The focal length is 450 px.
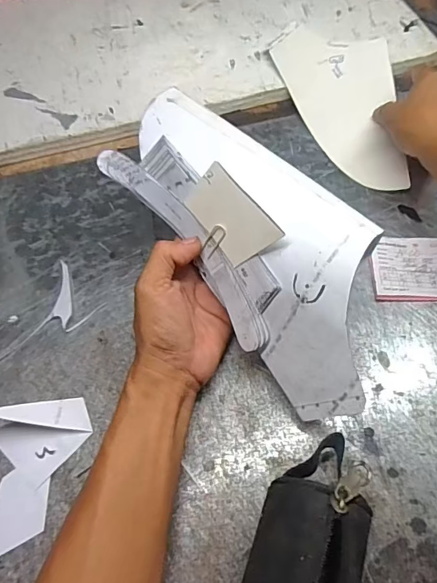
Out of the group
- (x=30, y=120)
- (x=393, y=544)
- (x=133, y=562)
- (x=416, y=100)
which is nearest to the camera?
(x=133, y=562)

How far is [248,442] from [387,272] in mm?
199

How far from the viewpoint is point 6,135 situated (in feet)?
1.728

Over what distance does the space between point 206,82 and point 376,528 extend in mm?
509

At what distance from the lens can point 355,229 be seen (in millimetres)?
295

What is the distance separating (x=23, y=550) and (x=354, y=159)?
1.523ft

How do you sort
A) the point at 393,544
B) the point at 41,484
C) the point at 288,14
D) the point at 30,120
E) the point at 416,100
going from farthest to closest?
the point at 288,14 > the point at 30,120 > the point at 416,100 > the point at 41,484 > the point at 393,544

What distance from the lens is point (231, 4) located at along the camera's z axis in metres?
0.634

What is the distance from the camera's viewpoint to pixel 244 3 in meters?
0.633

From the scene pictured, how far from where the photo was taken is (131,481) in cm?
28.2

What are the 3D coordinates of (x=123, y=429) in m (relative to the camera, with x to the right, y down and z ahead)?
(-0.061, 0.090, 0.297)

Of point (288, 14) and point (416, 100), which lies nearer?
point (416, 100)

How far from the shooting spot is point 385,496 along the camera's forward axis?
30.8 cm

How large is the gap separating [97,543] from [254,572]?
0.090 metres

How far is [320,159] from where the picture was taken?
1.634ft

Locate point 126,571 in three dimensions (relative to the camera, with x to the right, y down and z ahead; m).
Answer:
(-0.052, 0.160, 0.258)

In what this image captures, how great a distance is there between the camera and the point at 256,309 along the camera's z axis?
12.93 inches

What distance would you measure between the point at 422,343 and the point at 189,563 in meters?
0.246

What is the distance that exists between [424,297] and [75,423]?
1.023 feet

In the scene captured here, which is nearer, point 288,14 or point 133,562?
point 133,562

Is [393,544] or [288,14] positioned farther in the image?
[288,14]

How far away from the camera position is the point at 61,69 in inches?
22.94

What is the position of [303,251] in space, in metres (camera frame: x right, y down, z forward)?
(0.059, -0.027, 0.303)
